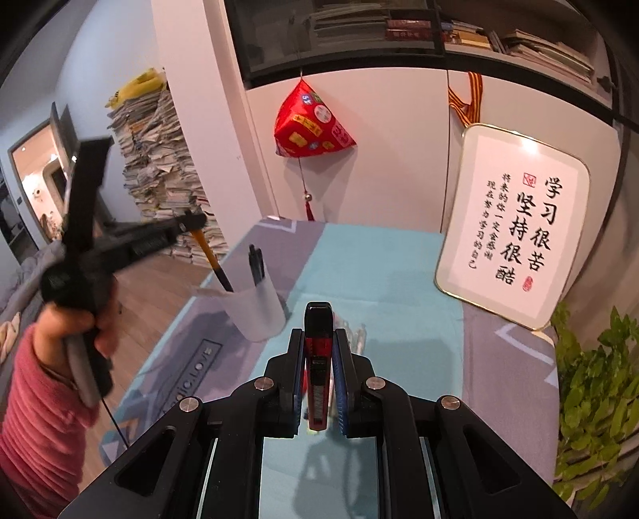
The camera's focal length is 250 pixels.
**What is the depth value of the spot at [347, 122], in inches? Tell me briefly.**
Roughly 20.5 in.

**how far away is the spot at [164, 313] from the spot at [124, 367]
(in inches) Tell me briefly.**
Best guess: 15.1 in.

**closest to cam between the spot at [481, 299] and the spot at [124, 367]? Tell me briefly.**
The spot at [481, 299] is closer to the camera.

**the depth at the spot at [259, 266], in inches? Tell me briefly.**
It's about 10.0 in away.

